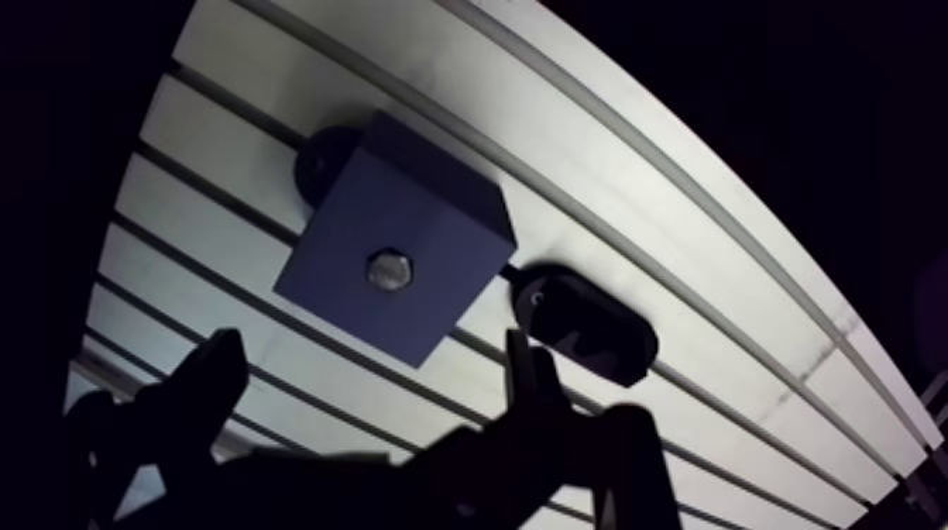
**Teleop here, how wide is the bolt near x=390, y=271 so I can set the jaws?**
About 1.8 centimetres across.

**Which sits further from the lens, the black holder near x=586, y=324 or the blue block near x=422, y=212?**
The farther one is the black holder.

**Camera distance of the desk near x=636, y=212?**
I'd estimate 28.5 centimetres.

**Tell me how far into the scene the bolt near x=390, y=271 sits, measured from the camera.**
21.7 centimetres from the camera.

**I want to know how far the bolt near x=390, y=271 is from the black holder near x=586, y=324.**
Somewhere around 12.0 centimetres.

